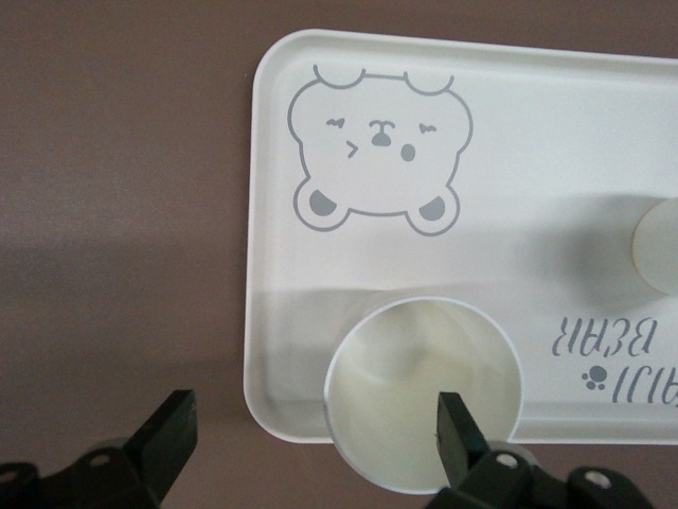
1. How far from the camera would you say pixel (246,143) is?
0.227 m.
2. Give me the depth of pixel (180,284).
The depth is 0.229 m.
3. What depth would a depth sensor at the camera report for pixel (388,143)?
The camera is 0.229 m from pixel (388,143).
